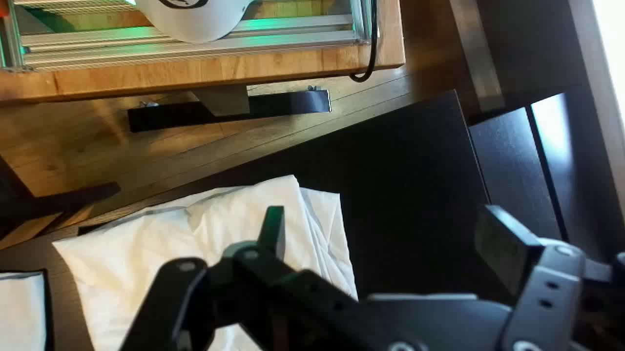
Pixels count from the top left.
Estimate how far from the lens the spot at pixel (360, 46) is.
About 21.8 inches
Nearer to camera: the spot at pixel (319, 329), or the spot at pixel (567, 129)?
The spot at pixel (319, 329)
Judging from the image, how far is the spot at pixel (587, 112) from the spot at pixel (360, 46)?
About 23.7 inches
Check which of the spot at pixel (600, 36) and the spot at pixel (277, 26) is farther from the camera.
The spot at pixel (600, 36)
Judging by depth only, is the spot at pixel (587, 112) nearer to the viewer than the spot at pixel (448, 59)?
Yes
